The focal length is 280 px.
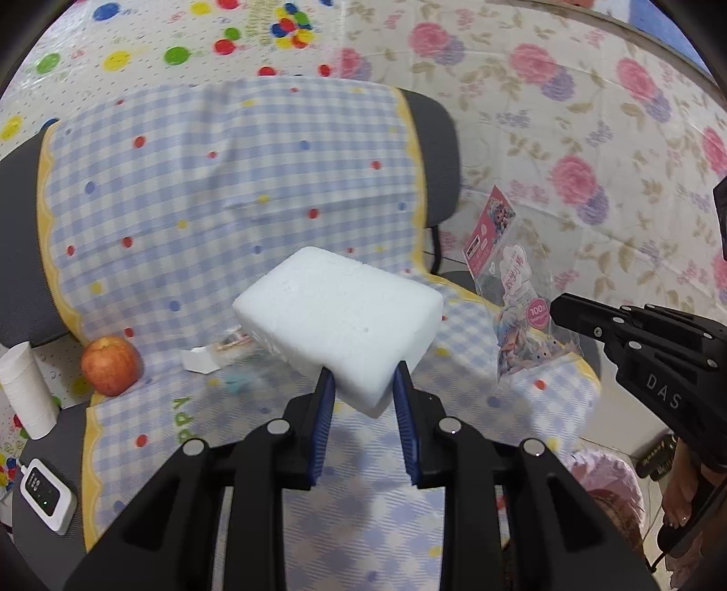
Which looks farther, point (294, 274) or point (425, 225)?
point (425, 225)

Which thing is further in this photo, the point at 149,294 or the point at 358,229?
the point at 358,229

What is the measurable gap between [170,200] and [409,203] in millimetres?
364

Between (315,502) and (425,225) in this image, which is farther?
(425,225)

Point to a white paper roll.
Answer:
[25,391]

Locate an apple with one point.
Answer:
(110,365)

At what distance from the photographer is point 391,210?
0.44 metres

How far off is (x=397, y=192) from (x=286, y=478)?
0.44 meters

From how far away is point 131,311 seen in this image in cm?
25.6

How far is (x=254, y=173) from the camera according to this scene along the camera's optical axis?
300mm

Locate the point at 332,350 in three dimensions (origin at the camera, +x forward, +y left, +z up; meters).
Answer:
(0.120, 0.013, -0.019)

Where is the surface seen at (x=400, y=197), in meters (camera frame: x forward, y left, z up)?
(0.434, -0.063, 0.181)

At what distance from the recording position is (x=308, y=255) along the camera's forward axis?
6.85 inches

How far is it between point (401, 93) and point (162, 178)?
1.353 ft

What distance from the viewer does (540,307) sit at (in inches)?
6.13

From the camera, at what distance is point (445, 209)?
494 mm

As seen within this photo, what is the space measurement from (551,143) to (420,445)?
2.092 feet

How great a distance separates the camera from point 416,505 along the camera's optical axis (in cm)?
16.0

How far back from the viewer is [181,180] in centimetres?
23.9
